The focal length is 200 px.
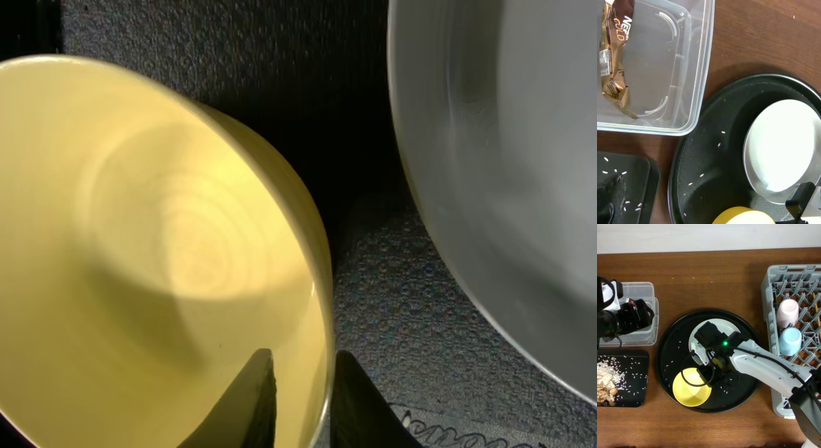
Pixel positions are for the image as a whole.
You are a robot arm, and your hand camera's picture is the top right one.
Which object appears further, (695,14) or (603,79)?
(695,14)

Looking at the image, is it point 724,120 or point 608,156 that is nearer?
point 608,156

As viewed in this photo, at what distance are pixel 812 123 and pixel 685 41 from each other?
0.279m

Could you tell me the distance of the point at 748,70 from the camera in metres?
0.351

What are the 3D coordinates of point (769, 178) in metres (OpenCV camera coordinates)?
(0.109, 0.120, 0.358)

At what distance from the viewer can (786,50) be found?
0.380 metres

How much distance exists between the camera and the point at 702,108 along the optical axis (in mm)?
315

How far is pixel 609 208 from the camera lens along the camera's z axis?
86 millimetres

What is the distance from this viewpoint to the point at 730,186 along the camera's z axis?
0.334m

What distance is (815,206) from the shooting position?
0.219m

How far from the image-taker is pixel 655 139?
0.298m

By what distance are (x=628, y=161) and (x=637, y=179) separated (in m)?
0.029

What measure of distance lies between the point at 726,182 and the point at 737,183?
0.021m

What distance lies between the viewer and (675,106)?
300mm

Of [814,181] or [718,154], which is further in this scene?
[814,181]

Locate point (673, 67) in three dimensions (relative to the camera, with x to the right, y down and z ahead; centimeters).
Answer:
(-5.2, -6.6, 30.4)

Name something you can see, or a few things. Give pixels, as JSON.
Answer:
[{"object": "clear tub", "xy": [694, 75]}]

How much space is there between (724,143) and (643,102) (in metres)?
0.139
